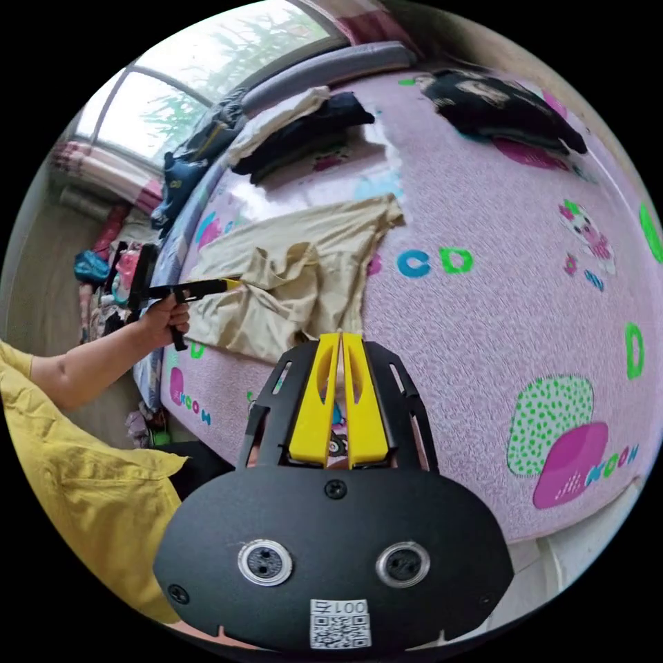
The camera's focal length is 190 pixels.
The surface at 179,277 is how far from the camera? 603 millimetres
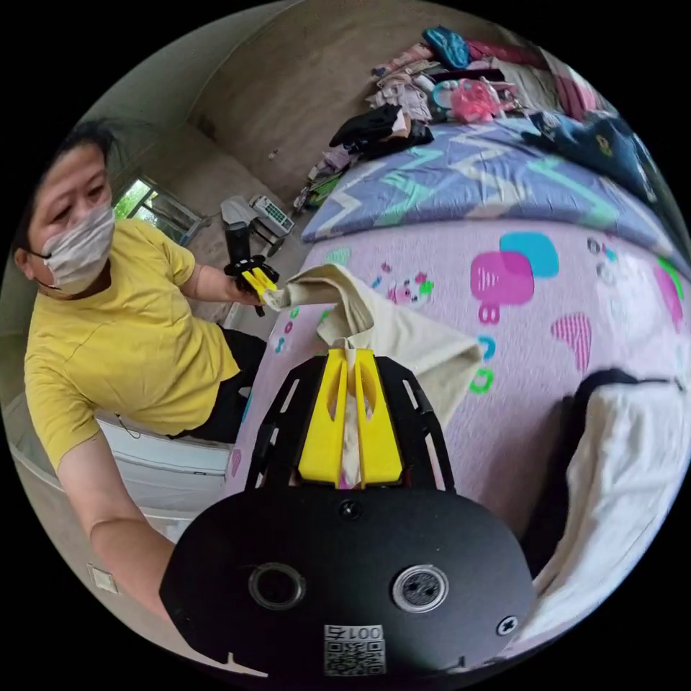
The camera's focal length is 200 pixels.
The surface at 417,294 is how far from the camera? 355 millimetres
